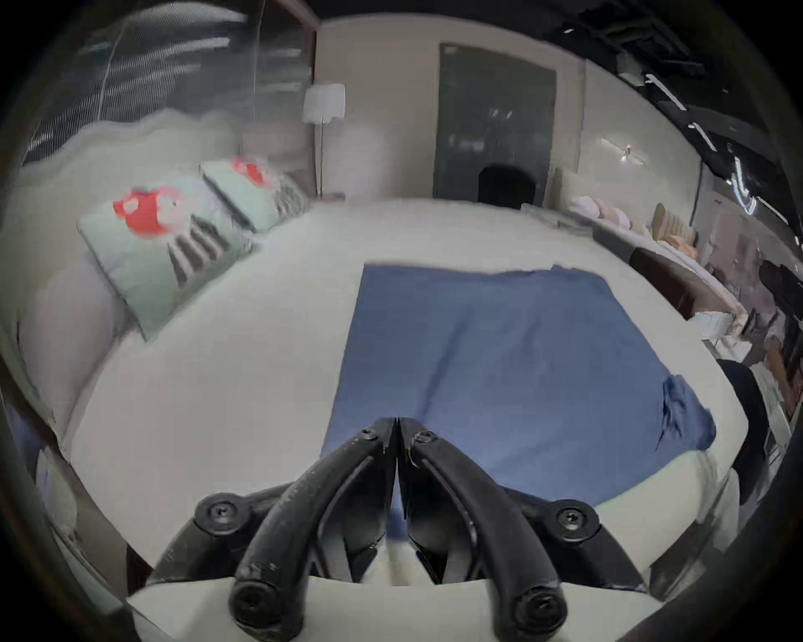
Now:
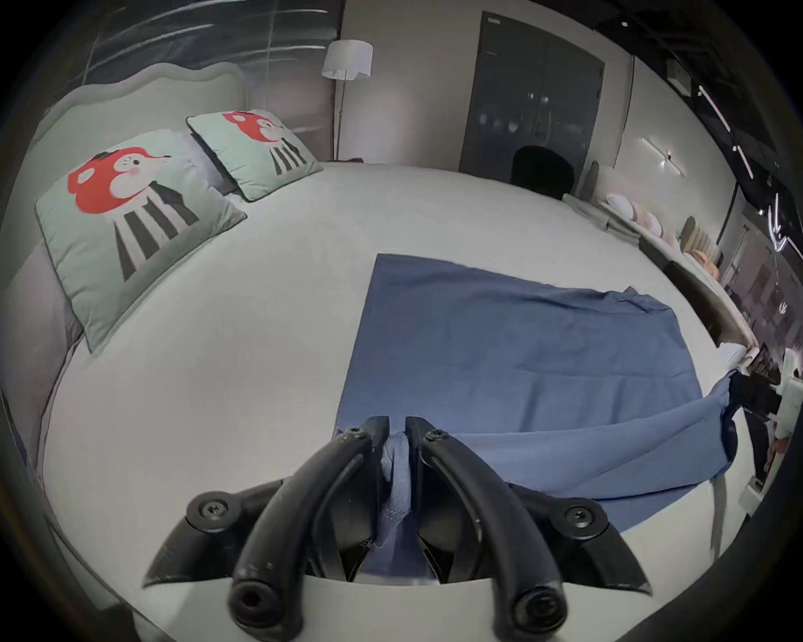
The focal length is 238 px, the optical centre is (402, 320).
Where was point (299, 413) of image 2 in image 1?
[329, 340]
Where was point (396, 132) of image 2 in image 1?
[372, 165]
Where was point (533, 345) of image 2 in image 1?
[469, 300]
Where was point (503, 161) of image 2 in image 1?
[470, 182]
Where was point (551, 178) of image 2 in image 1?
[514, 191]
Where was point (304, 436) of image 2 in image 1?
[333, 349]
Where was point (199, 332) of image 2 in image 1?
[251, 313]
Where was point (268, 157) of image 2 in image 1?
[271, 200]
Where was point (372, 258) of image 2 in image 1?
[360, 269]
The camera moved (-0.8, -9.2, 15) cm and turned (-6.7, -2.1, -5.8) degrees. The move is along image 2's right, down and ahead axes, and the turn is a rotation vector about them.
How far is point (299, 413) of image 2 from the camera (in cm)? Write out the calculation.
Match in image 1: (329, 340)
Lens distortion: too large to triangulate
Depth by eye ≈ 16.6 cm
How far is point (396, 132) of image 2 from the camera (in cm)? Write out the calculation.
Match in image 1: (372, 165)
Lens distortion: too large to triangulate
Depth by eye ≈ 192.8 cm
